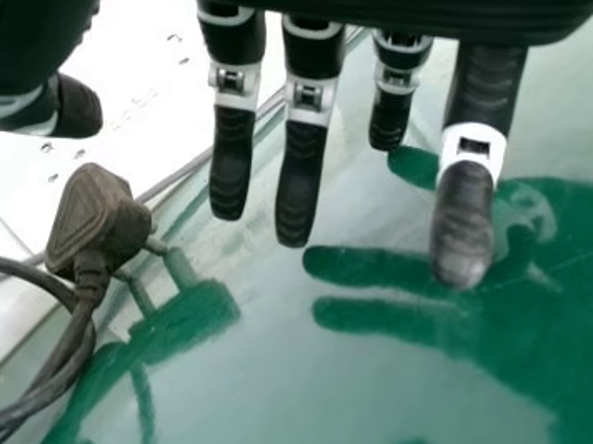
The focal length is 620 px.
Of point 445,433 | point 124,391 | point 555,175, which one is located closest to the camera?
point 445,433

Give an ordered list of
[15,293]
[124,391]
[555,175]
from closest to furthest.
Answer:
[555,175], [124,391], [15,293]

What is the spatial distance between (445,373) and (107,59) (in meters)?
0.315

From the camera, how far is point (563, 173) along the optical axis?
98mm

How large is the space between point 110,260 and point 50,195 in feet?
0.360

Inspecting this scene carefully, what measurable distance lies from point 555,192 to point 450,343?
33 millimetres

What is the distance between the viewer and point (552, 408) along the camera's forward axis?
63 mm

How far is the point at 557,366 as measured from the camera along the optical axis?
0.220ft

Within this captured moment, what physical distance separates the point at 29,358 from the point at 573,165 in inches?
8.68

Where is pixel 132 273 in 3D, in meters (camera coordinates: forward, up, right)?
(0.236, -0.020, -0.063)

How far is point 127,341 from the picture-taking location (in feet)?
0.575

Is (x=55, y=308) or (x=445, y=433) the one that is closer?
(x=445, y=433)

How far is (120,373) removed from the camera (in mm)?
158

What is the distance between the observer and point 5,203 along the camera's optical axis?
0.959 feet

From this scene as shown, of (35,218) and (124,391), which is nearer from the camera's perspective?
(124,391)

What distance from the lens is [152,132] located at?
0.338 meters

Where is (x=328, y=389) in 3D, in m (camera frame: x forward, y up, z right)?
(0.094, -0.026, 0.005)

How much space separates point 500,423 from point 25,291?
25.8cm

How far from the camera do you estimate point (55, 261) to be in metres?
0.211

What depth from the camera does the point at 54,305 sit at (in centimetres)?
27.9

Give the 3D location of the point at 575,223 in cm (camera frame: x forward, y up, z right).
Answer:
(8.5, -0.1, 4.0)

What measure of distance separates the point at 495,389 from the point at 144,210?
0.548 ft

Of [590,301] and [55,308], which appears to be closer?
[590,301]
